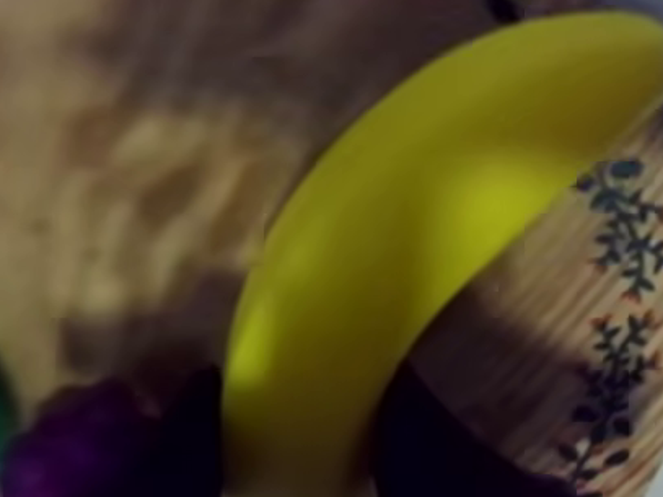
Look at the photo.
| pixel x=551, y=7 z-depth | 0.141 m |
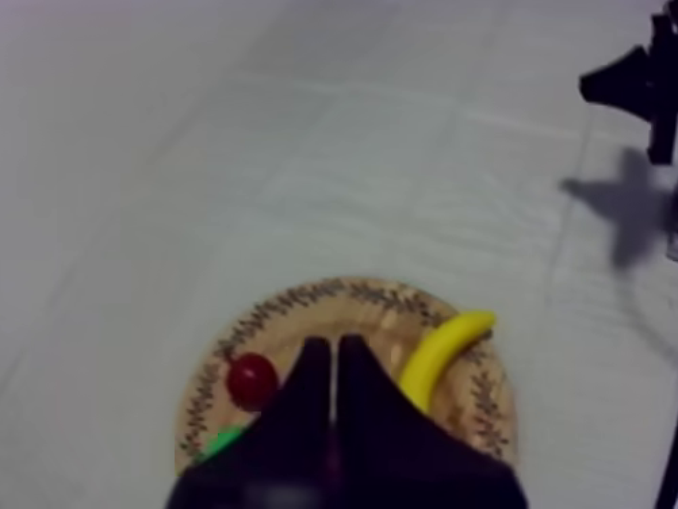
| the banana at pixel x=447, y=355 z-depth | 0.466 m |
